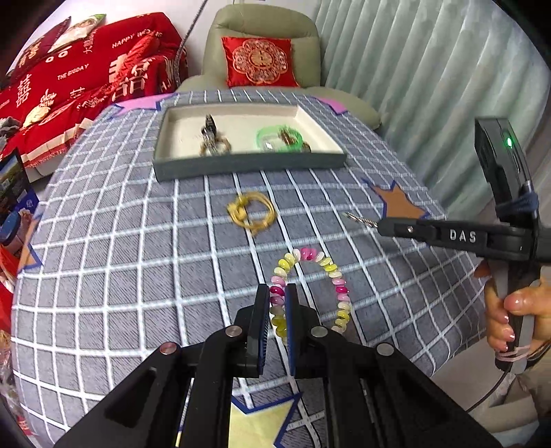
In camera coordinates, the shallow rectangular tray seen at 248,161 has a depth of 270 millimeters.
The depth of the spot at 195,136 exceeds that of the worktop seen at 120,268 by 150 millimeters.
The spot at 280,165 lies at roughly 294 millimeters from the camera.
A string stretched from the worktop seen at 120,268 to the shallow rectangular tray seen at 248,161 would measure 204 millimeters.
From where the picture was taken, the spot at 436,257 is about 269 millimeters away.
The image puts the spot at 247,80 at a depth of 890 millimeters.
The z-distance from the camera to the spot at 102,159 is 253 millimeters.
